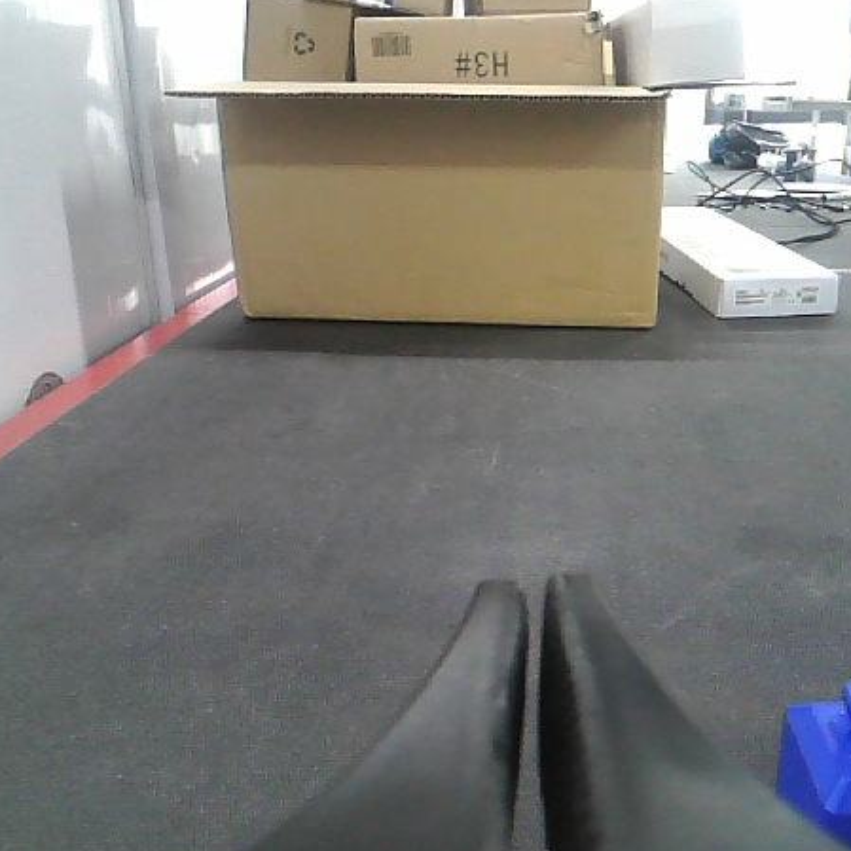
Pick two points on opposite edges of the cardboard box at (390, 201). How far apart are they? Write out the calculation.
True size ≈ 43.6 cm
Edge pixels: (227, 197), (659, 208)
Size in the image = sqrt((659 - 227)^2 + (208 - 197)^2) = 432 px
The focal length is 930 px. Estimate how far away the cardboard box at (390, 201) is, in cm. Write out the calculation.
Distance from the camera = focal length * true size / size in the image = 930 * 43.6 / 432 = 93.9 cm
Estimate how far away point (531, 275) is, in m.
0.965
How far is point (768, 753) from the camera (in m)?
0.368
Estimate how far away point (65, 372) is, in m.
0.860
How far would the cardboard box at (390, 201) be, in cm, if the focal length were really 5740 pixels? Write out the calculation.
Distance from the camera = focal length * true size / size in the image = 5740 * 43.6 / 432 = 579.3 cm
